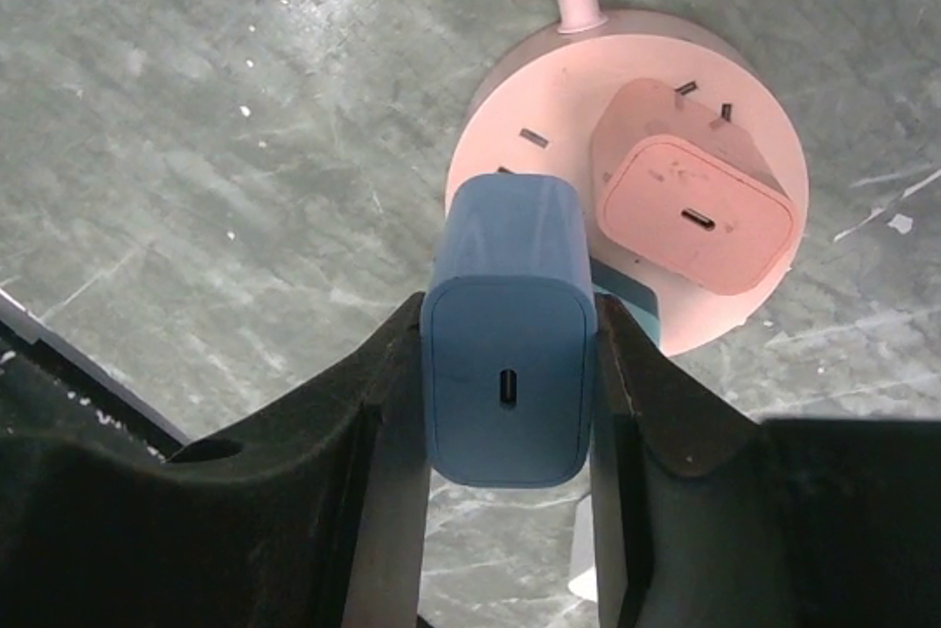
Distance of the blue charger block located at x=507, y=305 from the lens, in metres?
It's roughly 0.117m from the lens.
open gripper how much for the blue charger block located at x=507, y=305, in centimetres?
Around 2.7cm, I'd say.
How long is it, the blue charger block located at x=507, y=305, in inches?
About 2.2in.
